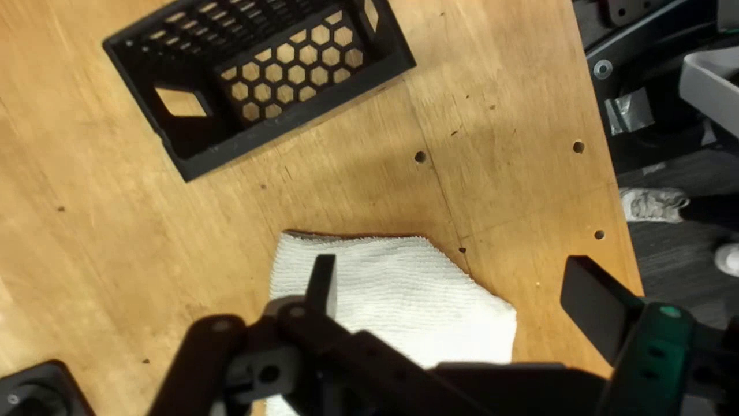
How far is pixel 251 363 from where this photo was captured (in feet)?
0.36

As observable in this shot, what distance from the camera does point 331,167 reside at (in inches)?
13.96

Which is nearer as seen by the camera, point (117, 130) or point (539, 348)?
point (117, 130)

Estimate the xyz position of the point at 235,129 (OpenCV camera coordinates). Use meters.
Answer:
(-0.107, -0.063, 0.333)

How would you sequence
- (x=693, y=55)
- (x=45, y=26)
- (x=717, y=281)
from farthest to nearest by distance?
(x=717, y=281) > (x=693, y=55) > (x=45, y=26)

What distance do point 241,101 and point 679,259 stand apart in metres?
1.53

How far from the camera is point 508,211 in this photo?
36.7cm

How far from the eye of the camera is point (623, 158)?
463 mm

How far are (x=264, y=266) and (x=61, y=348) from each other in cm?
20.1

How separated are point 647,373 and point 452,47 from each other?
0.981ft

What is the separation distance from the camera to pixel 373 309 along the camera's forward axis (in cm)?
36.7

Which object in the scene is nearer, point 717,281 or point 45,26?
point 45,26

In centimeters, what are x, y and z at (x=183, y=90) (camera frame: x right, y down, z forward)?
(-12.3, -7.8, 27.7)

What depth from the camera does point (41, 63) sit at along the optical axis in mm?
331

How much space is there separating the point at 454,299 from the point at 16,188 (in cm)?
37.6

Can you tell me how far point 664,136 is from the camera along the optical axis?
0.45 metres

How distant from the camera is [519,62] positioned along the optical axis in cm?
33.9

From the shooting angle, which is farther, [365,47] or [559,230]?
[559,230]

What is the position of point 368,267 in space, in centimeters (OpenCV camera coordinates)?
(-0.2, 4.9, 35.9)

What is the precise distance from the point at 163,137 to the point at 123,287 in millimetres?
221

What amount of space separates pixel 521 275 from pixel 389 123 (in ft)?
0.59

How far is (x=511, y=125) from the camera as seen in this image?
351 mm

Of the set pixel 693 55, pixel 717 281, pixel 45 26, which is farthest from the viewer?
pixel 717 281
